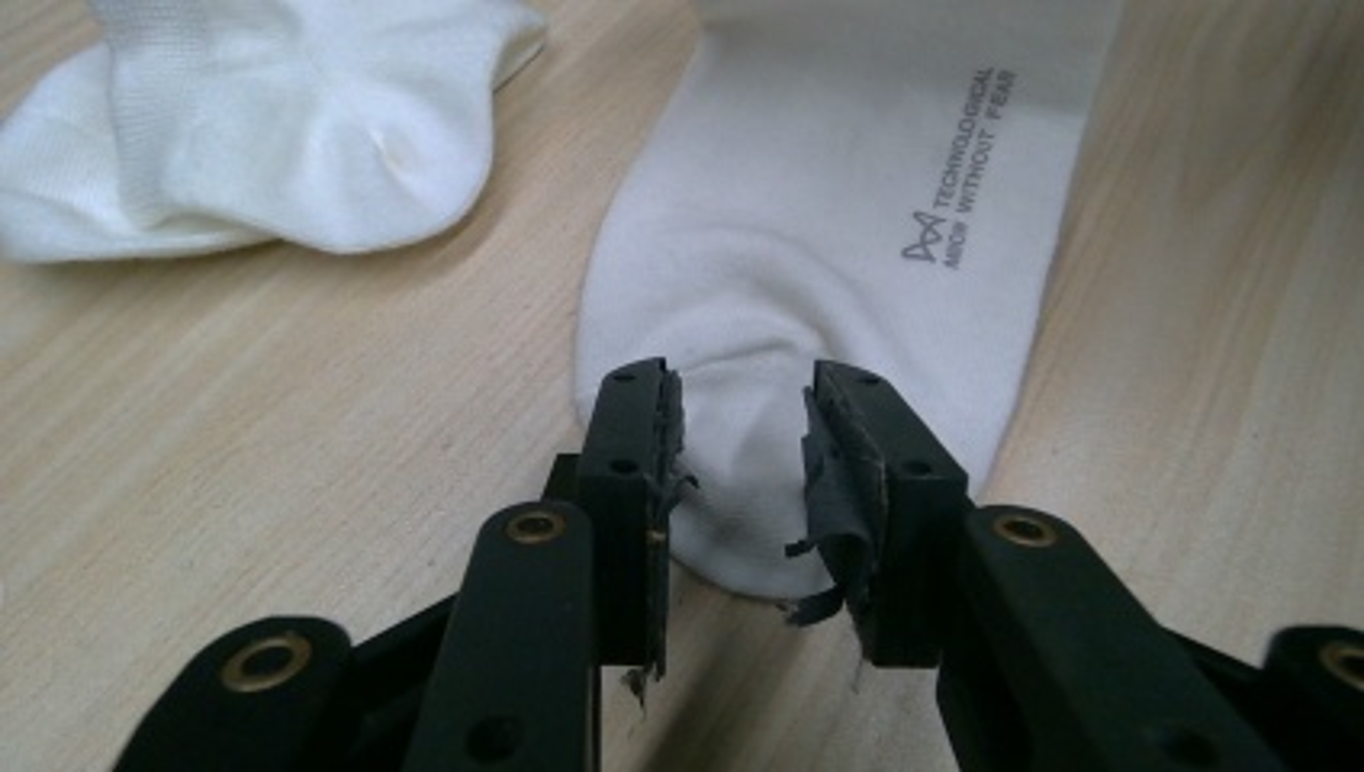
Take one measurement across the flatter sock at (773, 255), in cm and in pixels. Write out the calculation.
Actual span ≈ 7.8 cm
Edge pixels: (611, 212), (1034, 325)
Span in pixels = √((1034 - 611)² + (325 - 212)²) = 438 px
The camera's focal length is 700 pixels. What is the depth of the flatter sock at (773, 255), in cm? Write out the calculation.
Distance = focal length × actual span / span in pixels = 700 × 7.8 / 438 = 12.5 cm
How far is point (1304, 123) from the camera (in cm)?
15.8
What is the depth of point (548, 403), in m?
0.12
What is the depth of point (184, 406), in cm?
11.8
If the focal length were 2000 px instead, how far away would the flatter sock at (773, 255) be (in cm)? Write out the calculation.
Distance = focal length × actual span / span in pixels = 2000 × 7.8 / 438 = 35.6 cm
